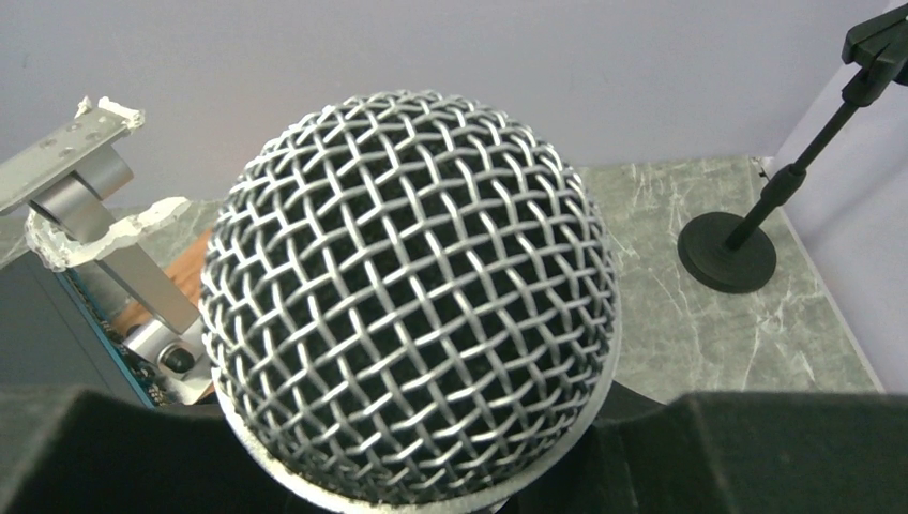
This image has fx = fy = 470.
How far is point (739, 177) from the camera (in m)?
0.63
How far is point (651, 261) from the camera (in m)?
0.56
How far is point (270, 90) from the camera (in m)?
0.51
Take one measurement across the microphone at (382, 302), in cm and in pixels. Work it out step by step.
Physical size ≈ 6.7 cm
Edges: (199, 302), (618, 302)
Size in the image = 618 − 199 = 419 px
